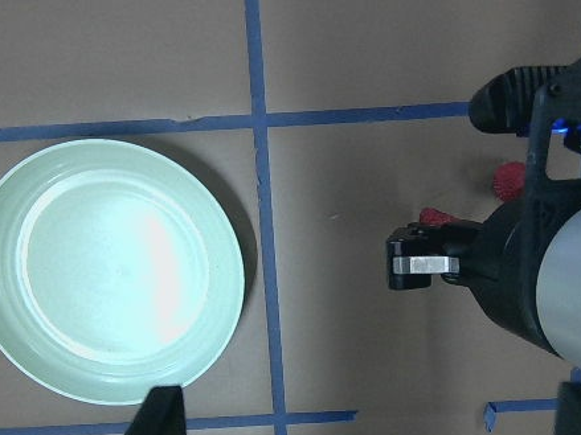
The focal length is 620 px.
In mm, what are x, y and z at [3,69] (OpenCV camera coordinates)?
(-202, -104, 454)

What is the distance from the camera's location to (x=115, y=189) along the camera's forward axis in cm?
46.0

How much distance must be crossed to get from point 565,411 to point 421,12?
0.354 meters

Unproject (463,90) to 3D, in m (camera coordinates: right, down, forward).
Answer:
(0.124, -0.091, 0.442)

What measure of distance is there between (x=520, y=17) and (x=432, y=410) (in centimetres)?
30.6

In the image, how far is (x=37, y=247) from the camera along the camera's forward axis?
47.0cm

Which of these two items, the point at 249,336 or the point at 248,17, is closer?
the point at 248,17

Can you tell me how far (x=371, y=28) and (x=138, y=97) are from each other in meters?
0.172

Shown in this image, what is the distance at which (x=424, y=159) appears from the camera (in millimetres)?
453

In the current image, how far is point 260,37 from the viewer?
17.40 inches

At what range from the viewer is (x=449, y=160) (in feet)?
1.483

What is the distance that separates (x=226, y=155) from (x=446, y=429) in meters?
0.281

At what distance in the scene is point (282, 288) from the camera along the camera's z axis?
0.476 metres

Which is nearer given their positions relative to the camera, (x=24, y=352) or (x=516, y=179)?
(x=516, y=179)

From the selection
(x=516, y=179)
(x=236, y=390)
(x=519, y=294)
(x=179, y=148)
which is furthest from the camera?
(x=236, y=390)

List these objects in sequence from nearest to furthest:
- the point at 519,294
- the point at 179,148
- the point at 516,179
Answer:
the point at 519,294 → the point at 516,179 → the point at 179,148

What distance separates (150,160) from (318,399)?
228mm

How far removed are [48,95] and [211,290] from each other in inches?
7.13

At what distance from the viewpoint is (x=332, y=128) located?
1.481 ft

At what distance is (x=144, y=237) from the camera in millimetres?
467

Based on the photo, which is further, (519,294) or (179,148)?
(179,148)

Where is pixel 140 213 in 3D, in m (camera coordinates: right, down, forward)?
(-0.110, -0.003, 0.463)

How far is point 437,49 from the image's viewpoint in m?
0.438
